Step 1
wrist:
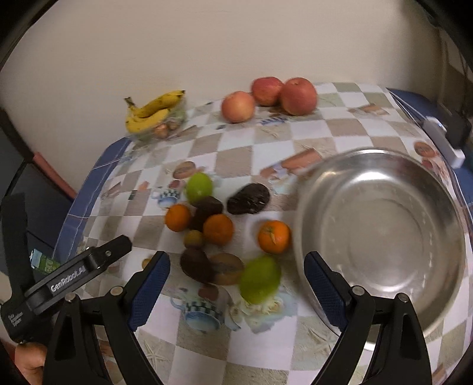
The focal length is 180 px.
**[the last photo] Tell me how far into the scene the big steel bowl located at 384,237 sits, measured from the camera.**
15.4 cm

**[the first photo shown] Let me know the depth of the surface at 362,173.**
19.5 cm

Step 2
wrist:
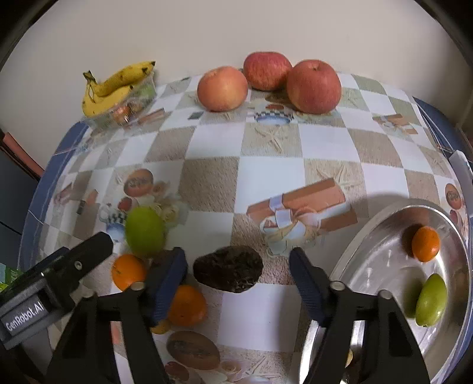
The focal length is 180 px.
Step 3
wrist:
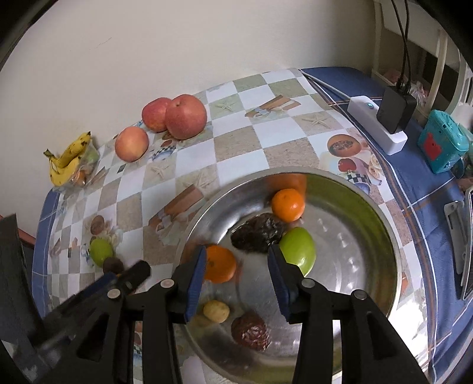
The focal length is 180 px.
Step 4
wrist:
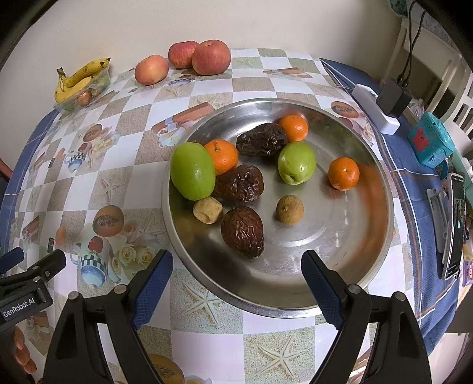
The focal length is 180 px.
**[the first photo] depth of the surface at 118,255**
13.2 cm

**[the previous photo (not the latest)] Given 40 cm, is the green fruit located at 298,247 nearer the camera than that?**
yes

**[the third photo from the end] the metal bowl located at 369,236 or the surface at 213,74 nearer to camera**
the metal bowl located at 369,236

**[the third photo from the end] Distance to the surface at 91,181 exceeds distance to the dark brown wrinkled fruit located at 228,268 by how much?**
11.7 cm

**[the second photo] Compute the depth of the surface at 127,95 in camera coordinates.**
25.0 cm

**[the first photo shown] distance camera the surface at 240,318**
16.3 cm

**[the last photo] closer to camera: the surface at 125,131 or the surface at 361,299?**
the surface at 361,299

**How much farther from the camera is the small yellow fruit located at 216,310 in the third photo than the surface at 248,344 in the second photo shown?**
3.9 cm

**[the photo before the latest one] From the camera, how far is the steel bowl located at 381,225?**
13.9 cm

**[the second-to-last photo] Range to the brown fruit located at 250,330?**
13.4 cm

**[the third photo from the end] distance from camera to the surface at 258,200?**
16.9 cm

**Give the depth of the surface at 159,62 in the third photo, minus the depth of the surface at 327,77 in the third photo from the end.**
12.5 cm

